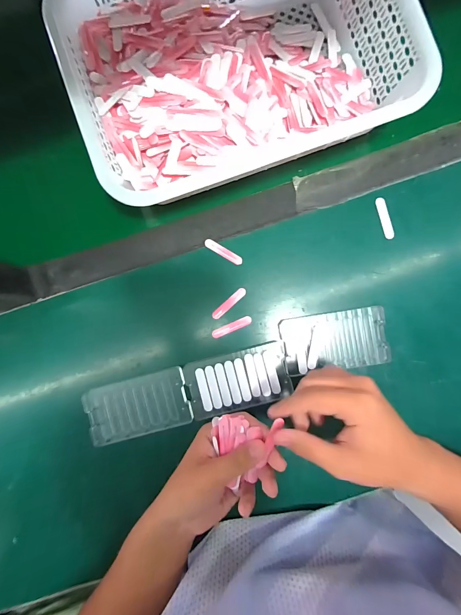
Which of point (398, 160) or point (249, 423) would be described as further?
point (398, 160)

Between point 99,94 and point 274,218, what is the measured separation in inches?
9.61

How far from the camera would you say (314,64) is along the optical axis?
361 mm

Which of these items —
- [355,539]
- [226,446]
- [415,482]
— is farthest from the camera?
[355,539]

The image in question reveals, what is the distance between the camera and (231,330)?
360mm

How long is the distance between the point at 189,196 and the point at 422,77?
10.74 inches

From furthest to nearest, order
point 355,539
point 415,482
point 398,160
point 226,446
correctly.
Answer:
1. point 398,160
2. point 355,539
3. point 226,446
4. point 415,482

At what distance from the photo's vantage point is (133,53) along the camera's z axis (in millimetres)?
321

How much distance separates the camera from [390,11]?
1.014ft

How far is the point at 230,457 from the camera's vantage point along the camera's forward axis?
272 mm

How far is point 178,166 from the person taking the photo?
1.013ft

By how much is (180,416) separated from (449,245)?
385 mm

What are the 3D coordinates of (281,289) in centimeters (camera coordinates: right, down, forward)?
(6.4, -2.2, 36.3)

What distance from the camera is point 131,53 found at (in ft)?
1.052

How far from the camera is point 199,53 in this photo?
1.034ft

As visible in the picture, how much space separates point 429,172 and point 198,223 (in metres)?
0.288

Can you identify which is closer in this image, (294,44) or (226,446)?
(226,446)

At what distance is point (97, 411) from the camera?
34.9 centimetres

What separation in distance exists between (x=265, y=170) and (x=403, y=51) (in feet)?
0.597

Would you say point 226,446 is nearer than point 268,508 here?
Yes

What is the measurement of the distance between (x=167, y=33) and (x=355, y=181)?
0.888ft

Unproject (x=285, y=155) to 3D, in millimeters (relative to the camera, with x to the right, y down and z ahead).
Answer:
(61, -167, 317)

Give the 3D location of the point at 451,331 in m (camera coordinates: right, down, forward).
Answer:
(0.275, 0.029, 0.360)
